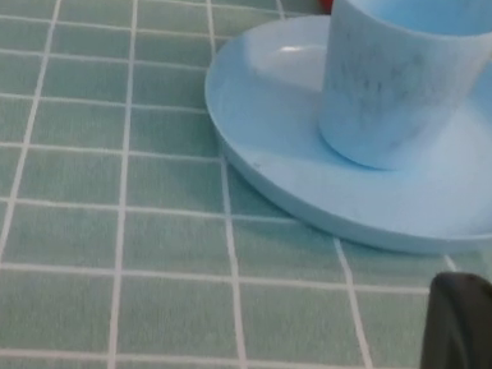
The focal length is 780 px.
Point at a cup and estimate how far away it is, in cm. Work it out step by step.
Pixel: (384, 69)
Edges: (327, 53), (478, 76)
Size in pixels = sqrt((478 - 327)^2 + (76 - 53)^2) = 153 px
Actual size: about 6.9 cm
Depth = focal length * actual size / size in pixels = 780 * 6.9 / 153 = 35.2 cm
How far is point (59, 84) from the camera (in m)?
0.42
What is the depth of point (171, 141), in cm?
39.5
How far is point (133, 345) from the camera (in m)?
0.29
